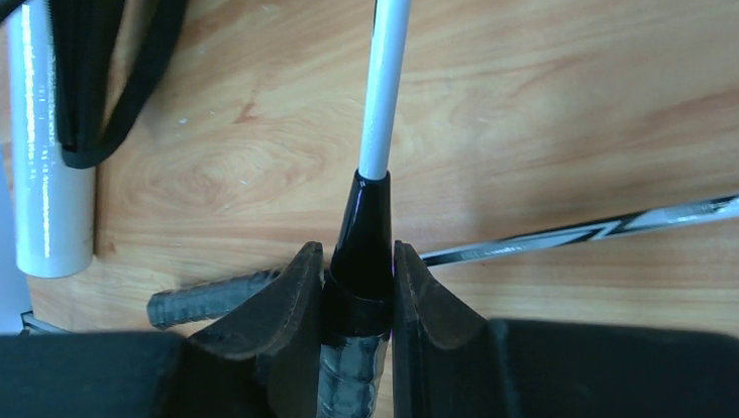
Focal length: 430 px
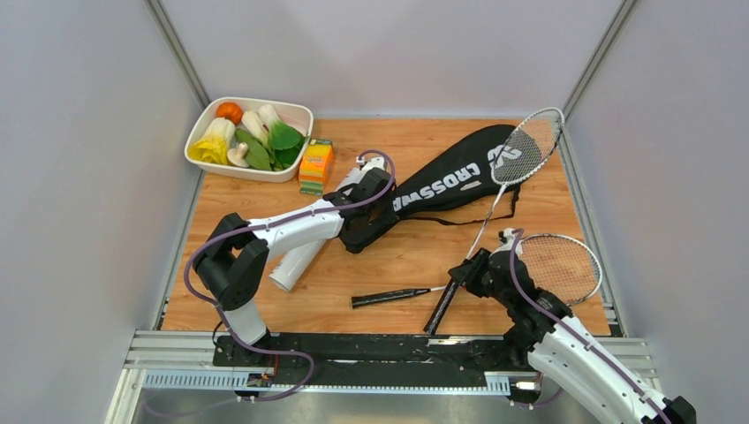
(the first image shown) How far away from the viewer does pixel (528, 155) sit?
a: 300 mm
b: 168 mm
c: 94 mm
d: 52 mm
b: 168 mm
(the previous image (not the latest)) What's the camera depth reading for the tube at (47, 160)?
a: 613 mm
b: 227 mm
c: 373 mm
c: 373 mm
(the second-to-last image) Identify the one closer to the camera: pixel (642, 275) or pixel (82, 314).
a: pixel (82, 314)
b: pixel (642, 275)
b: pixel (642, 275)
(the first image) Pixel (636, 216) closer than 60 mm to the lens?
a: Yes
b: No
b: No
